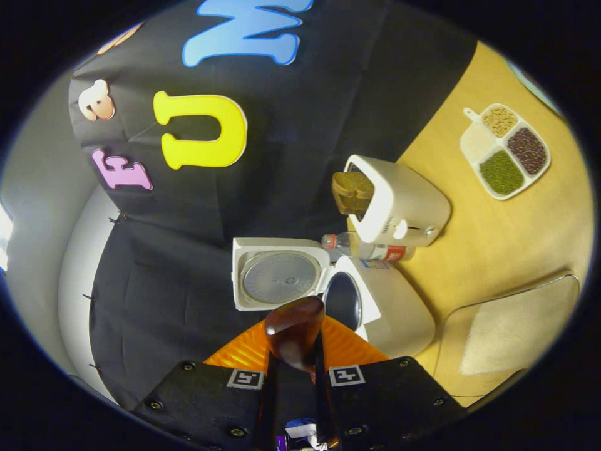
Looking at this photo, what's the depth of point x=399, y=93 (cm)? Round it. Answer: Around 34 centimeters.
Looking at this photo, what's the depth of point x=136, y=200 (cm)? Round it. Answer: Around 73 centimeters.
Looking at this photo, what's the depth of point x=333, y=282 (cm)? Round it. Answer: Around 46 centimeters.
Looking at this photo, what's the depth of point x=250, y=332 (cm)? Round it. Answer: Around 10 centimeters.
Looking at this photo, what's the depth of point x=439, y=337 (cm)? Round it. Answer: Around 27 centimeters.
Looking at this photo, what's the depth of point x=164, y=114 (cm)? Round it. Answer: Around 41 centimeters.
